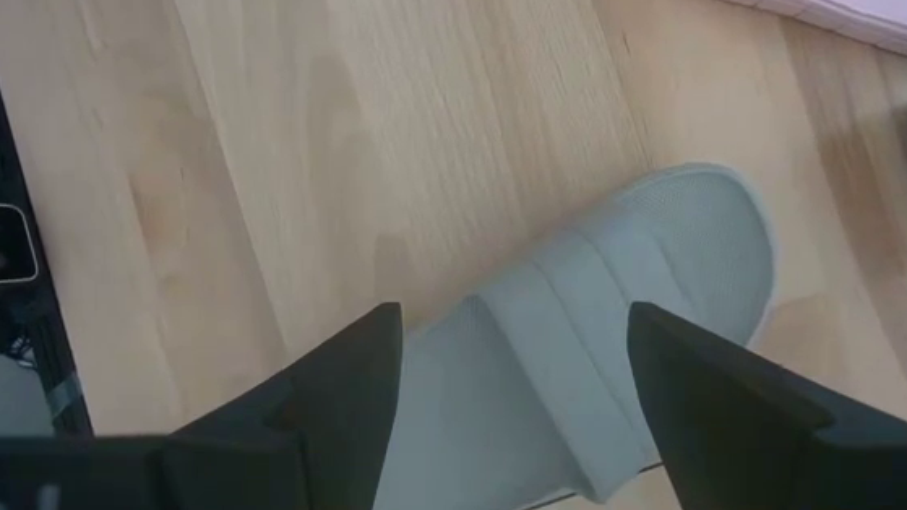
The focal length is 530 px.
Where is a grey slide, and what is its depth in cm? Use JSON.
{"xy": [521, 431], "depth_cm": 22.4}
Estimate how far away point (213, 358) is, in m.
0.302
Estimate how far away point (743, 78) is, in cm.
30.8
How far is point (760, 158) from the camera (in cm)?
30.7
